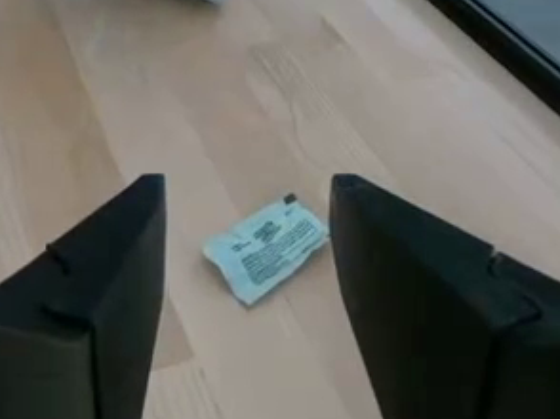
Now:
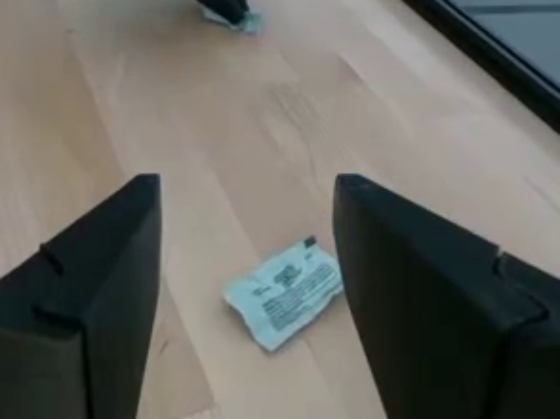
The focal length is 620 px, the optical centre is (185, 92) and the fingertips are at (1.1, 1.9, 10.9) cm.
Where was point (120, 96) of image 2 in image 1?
[99, 54]
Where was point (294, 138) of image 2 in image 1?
[276, 97]
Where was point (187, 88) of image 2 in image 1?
[168, 47]
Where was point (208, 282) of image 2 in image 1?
[188, 237]
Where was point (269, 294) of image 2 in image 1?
[248, 250]
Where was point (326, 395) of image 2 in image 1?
[305, 349]
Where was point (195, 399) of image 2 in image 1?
[173, 350]
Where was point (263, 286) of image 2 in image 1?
[243, 242]
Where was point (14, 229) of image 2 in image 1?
out of view
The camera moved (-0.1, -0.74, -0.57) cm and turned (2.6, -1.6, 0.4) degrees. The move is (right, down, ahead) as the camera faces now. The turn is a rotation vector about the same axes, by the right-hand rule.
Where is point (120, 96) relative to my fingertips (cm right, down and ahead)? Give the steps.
In image 1: (99, 54)
Lens distortion: small
Without the rotation = (99, 54) rotated by (-2.6, 1.6, -0.4) degrees = (117, 83)
Disparity in y = 83 - 96 = -13 px
Pixels from centre = 83 - 92 = -9 px
Depth = (focal length × move down - pixels from centre × move ahead) / disparity = (620 × (-0.74) - (-9) × (-0.57)) / (-13) = (-458.8 - 5.13) / (-13) = -463.93 / (-13) = 35.7 cm
Right of the camera = (x - centre x) × depth / focal length = (120 - 185) × 35.7 / 620 = -3.7 cm
Down from the camera = (y - centre y) × depth / focal length = (96 - 92) × 35.7 / 620 = 0.2 cm
Offset = (right, down, depth) - fingertips = (-3.7, 0.2, 35.7) - (1.1, 1.9, 10.9) = (-4.8, -1.7, 24.8) cm
If I closed now, would that point be between the fingertips? no
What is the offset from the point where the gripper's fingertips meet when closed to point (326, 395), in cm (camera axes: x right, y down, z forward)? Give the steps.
In image 1: (305, 349)
Lens distortion: small
Without the rotation = (305, 349) rotated by (-2.6, 1.6, -0.4) degrees = (328, 383)
Disparity in y = 383 - 395 = -12 px
Pixels from centre = 383 - 92 = 291 px
Depth = (focal length × move down - pixels from centre × move ahead) / disparity = (620 × (-0.74) - 291 × (-0.57)) / (-12) = (-458.8 - (-165.87)) / (-12) = -292.93 / (-12) = 24.4 cm
Right of the camera = (x - centre x) × depth / focal length = (326 - 185) × 24.4 / 620 = 5.5 cm
Down from the camera = (y - centre y) × depth / focal length = (395 - 92) × 24.4 / 620 = 11.9 cm
Offset = (right, down, depth) - fingertips = (5.5, 11.9, 24.4) - (1.1, 1.9, 10.9) = (4.4, 10.0, 13.5) cm
If I closed now, would that point be between the fingertips? no
